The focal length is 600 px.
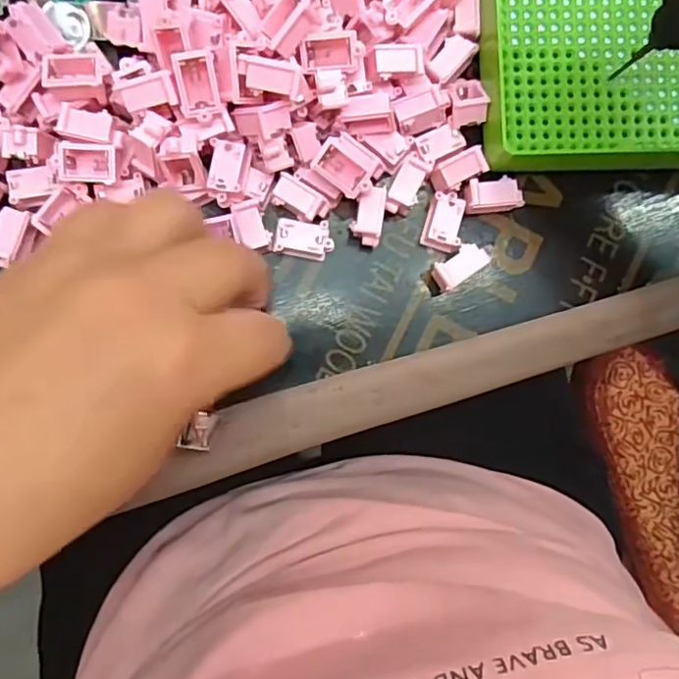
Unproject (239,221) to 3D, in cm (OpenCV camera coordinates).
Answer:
(-4.9, -5.8, 29.6)

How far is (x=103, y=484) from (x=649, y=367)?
573mm

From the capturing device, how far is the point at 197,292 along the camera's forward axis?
8.14 inches

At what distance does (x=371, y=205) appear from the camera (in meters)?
0.301

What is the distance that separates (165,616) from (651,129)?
0.372 metres

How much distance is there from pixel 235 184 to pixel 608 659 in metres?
0.239

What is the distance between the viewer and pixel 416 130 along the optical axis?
30.8cm

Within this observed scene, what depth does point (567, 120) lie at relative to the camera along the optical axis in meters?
0.317

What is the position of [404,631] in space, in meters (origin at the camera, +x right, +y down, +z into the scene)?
(0.024, 0.110, 0.229)

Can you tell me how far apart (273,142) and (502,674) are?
0.233 m

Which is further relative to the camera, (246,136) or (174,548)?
(174,548)

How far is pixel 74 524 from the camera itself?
0.181 m

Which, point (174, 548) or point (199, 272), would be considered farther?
point (174, 548)

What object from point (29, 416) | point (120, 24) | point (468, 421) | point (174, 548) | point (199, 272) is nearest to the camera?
point (29, 416)

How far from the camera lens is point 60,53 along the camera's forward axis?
0.283 meters

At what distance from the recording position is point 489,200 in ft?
1.007

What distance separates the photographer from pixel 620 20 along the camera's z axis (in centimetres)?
31.8

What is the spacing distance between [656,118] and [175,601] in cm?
37.1

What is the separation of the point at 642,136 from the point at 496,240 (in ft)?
0.307

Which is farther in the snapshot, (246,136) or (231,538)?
(231,538)

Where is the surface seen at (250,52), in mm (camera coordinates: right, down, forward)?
(-41, -133, 277)

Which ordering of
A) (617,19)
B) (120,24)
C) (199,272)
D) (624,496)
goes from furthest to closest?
(624,496)
(617,19)
(120,24)
(199,272)

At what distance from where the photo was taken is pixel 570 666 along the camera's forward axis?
7.40 inches
